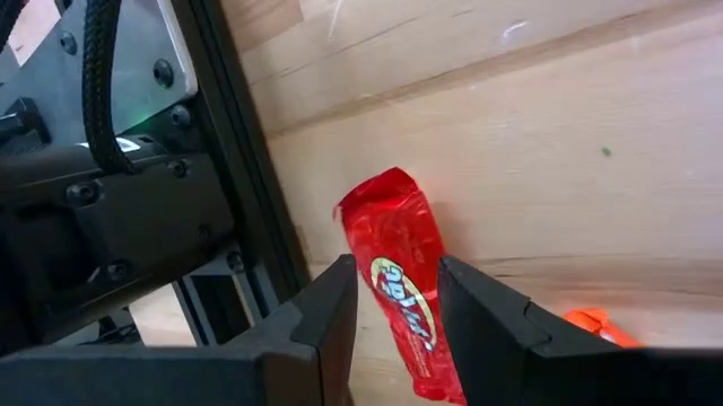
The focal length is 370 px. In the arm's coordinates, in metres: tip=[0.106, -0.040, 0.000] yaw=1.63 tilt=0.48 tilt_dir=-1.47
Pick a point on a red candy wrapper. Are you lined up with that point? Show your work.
Red candy wrapper: pixel (390, 227)
Where the gripper would land: (407, 260)
Offset right in the picture ~ -0.006 m
Offset up in the picture ~ 0.010 m
Picture right, in the arm's axes = (cos(yaw), sin(yaw)) = (cos(1.63), sin(1.63)) = (-0.059, 0.998)
Picture up, in the arm's axes = (-sin(yaw), cos(yaw)) = (-0.998, -0.059)
Move = offset right * picture right + offset up * picture up = -0.006 * (-0.059, 0.998) + 0.010 * (-0.998, -0.059) = (-0.010, -0.007) m
Goal = tip + move = (0.106, -0.040) + (-0.010, -0.007) = (0.096, -0.047) m
Distance to move = sqrt((-0.010)**2 + (-0.007)**2) = 0.012 m
Lined up (within 0.02 m)? 0.012 < 0.02, so yes
